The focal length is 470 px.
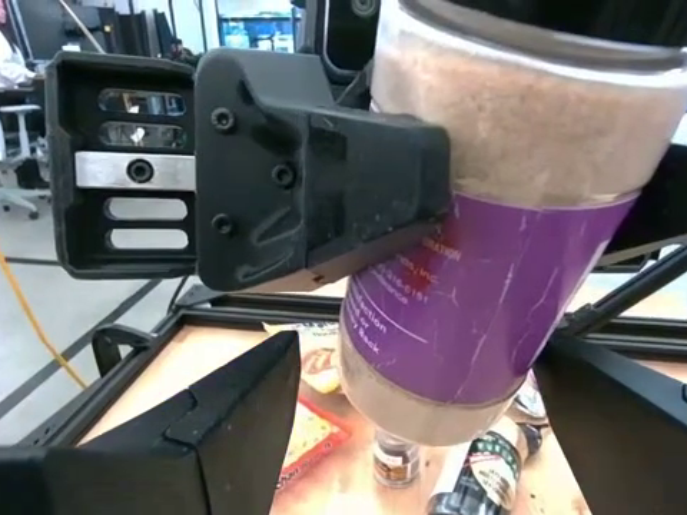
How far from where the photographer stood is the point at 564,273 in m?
0.070

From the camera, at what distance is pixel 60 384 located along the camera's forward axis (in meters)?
1.855

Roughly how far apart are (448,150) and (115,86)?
95mm

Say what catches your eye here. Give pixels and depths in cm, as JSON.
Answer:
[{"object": "purple label", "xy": [481, 286], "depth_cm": 7.3}]

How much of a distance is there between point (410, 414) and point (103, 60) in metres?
0.108

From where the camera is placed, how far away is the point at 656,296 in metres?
0.663

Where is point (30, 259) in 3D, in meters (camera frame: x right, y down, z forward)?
(-1.895, 0.014, 2.901)

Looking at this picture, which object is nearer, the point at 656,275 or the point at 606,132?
the point at 606,132

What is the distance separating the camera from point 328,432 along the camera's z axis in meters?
0.420

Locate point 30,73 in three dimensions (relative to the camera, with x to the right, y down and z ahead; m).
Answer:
(-2.316, -1.365, 3.554)

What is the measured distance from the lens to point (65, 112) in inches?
4.54

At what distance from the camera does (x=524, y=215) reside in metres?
0.064

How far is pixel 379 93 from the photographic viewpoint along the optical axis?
0.073 metres

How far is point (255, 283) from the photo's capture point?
0.105 metres

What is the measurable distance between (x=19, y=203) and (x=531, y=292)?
13.909 ft

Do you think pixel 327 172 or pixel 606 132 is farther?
pixel 327 172

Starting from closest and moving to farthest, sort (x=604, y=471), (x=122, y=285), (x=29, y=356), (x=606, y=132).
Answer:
(x=606, y=132)
(x=604, y=471)
(x=29, y=356)
(x=122, y=285)

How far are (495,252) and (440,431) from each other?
4.4cm
